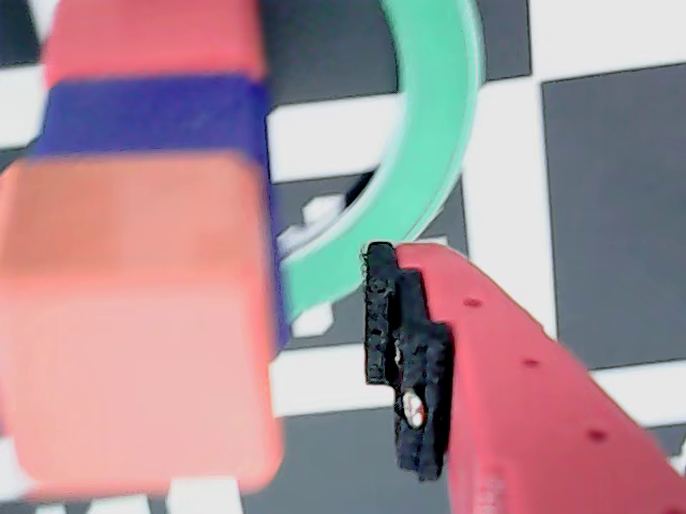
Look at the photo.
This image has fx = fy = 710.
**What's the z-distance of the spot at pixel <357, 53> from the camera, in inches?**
4.5

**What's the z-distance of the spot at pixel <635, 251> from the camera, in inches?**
5.2

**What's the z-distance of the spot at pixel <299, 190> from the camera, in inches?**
4.8

